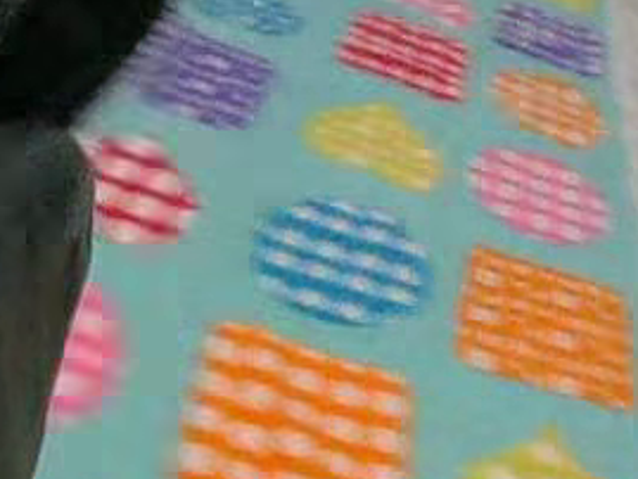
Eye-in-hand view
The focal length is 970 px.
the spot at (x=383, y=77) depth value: 36.9 in
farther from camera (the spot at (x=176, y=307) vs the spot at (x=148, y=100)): The spot at (x=148, y=100)
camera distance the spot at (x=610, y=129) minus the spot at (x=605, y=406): 12.5 in
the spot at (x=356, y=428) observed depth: 23.5 in
